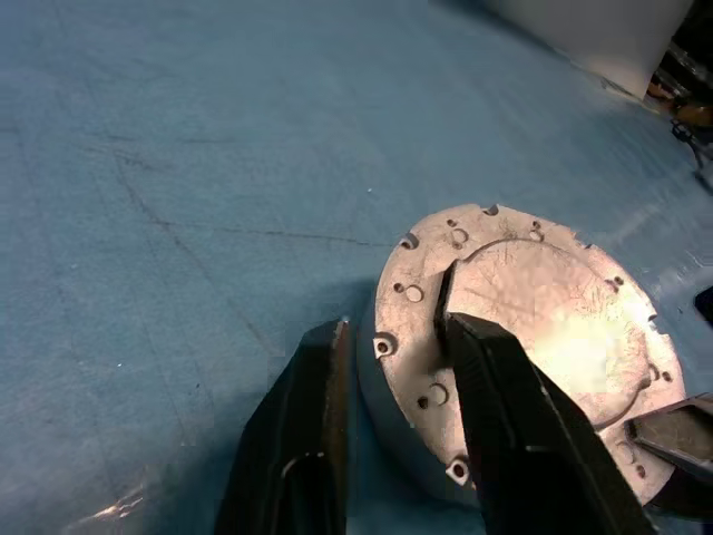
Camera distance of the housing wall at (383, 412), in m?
~0.117 m
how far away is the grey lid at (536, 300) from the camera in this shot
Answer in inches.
~5.0 in
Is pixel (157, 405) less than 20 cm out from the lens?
yes
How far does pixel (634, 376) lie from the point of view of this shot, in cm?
~12.7 cm
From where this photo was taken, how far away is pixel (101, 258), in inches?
~4.8 in
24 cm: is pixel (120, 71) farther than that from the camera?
no
